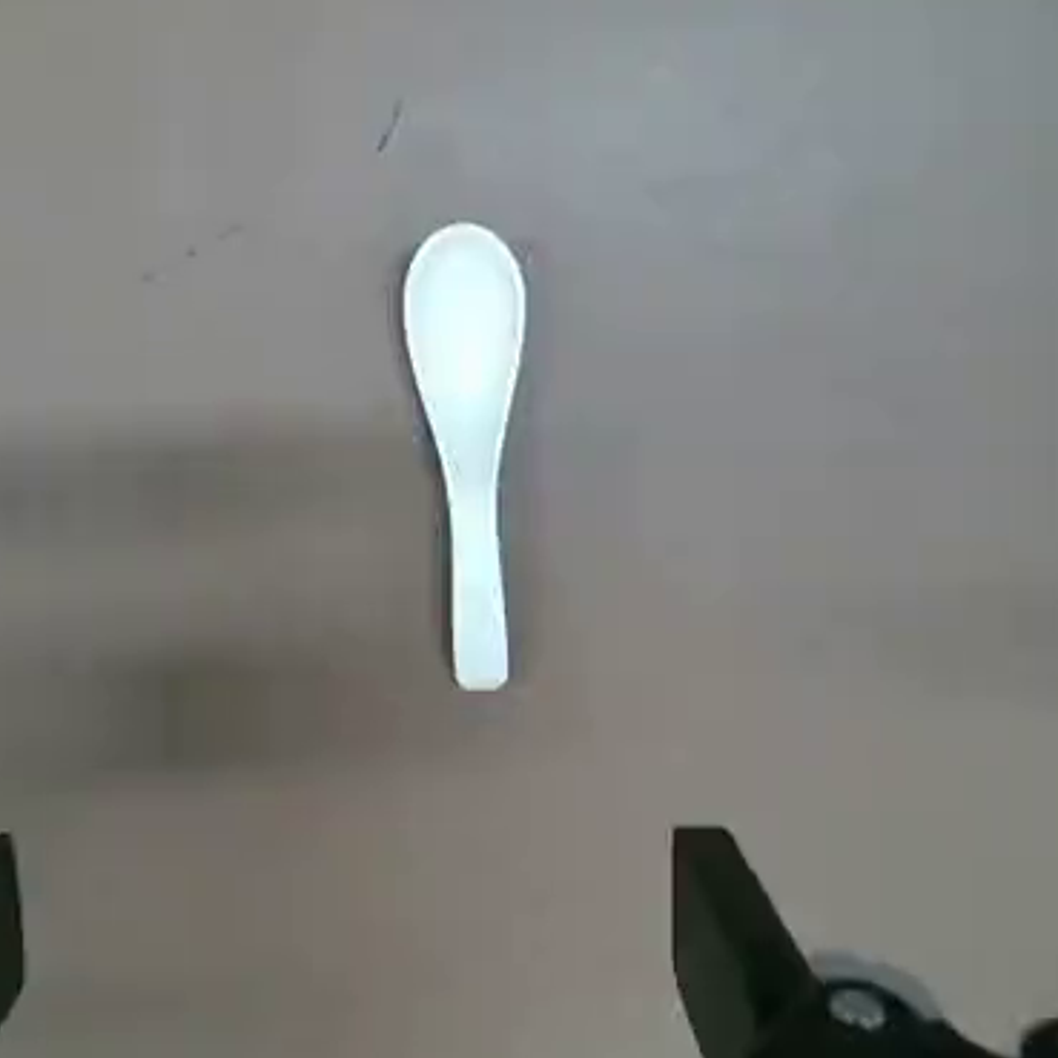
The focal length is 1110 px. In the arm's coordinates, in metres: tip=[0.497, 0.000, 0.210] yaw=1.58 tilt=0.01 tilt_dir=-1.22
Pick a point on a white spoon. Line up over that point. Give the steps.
White spoon: at (465, 299)
Where the gripper would land: (400, 544)
Error right in the image ~ 0.021 m
Error up in the image ~ 0.077 m
Image right, in the arm's axes = (cos(yaw), sin(yaw)) = (cos(1.58), sin(1.58)) = (-0.009, 1.000)
Image up, in the arm's axes = (-sin(yaw), cos(yaw)) = (-1.000, -0.009)
Move = error right * image right + error up * image up = 0.021 * (-0.009, 1.000) + 0.077 * (-1.000, -0.009) = (-0.077, 0.020) m
Goal = tip + move = (0.497, 0.000) + (-0.077, 0.020) = (0.420, 0.020) m
Distance to move = sqrt((-0.077)**2 + 0.020**2) = 0.080 m
Lined up to begin with (within 0.02 m)? 0.080 >= 0.02, so no
